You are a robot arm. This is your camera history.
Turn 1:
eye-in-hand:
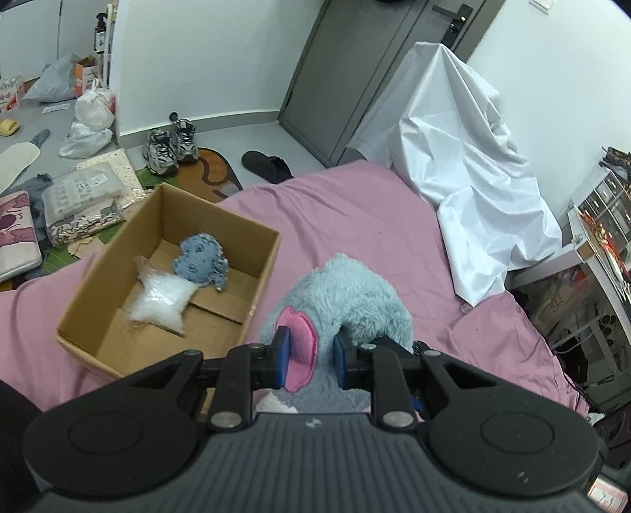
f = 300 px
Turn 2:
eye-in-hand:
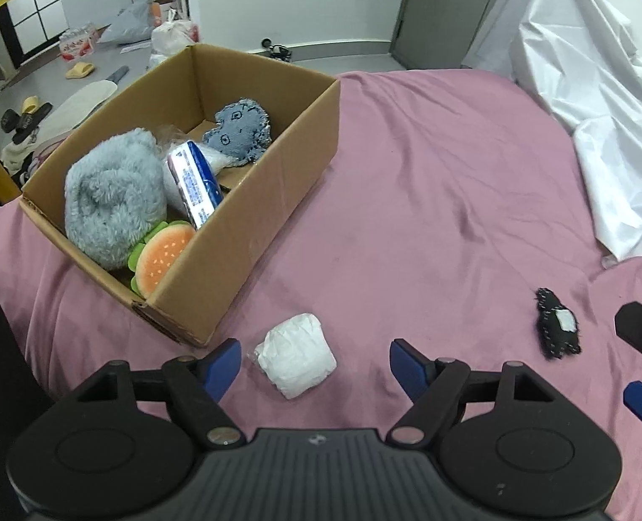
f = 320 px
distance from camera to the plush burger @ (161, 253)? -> 17.6 centimetres
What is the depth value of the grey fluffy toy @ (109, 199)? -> 16.3 centimetres
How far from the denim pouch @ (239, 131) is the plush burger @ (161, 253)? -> 12.9 centimetres
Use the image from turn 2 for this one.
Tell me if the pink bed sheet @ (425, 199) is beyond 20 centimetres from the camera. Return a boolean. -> true
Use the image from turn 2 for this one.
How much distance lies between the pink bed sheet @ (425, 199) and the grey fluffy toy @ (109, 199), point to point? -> 24.7 centimetres
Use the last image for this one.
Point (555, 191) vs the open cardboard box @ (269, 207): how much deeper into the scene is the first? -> 11.7 centimetres
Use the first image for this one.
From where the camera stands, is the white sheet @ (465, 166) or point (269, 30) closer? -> the white sheet @ (465, 166)
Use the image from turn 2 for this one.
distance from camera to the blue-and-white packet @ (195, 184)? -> 17.4 centimetres
